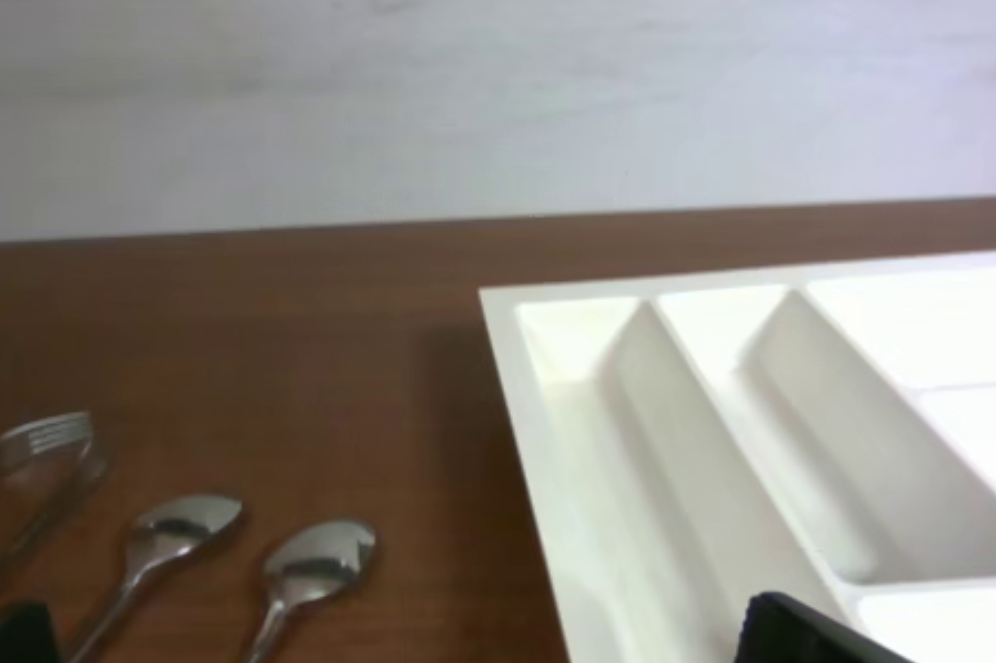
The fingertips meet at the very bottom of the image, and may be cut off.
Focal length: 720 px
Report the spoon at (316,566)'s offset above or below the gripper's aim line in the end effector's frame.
143 millimeters down
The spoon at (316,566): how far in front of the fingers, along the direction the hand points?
181 millimeters
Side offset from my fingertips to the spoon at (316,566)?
39 millimeters to the left
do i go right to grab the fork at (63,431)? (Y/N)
N
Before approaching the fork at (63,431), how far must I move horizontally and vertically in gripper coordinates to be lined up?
198 millimeters to the left, then 137 millimeters down
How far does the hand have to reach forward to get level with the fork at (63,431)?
289 millimeters
